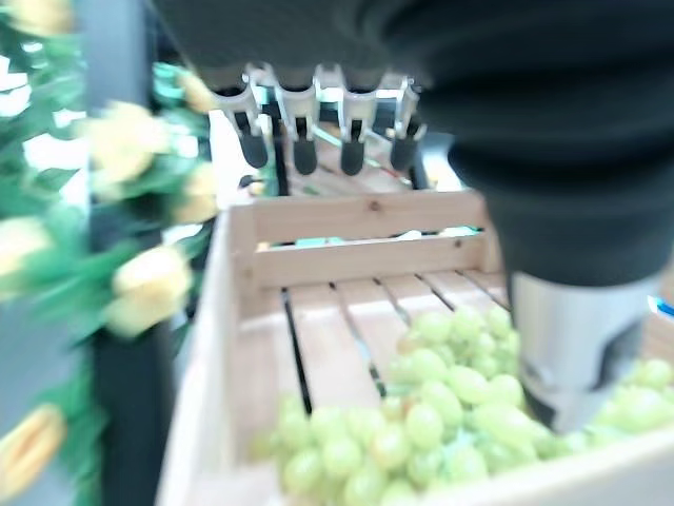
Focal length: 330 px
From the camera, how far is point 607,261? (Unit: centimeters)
~7.3 centimeters.
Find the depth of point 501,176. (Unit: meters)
~0.070 meters.
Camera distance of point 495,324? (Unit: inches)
~11.3 inches.
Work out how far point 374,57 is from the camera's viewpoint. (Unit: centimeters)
~6.9 centimeters.
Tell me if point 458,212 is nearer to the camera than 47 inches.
Yes.
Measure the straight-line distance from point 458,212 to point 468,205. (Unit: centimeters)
~1.8 centimeters.
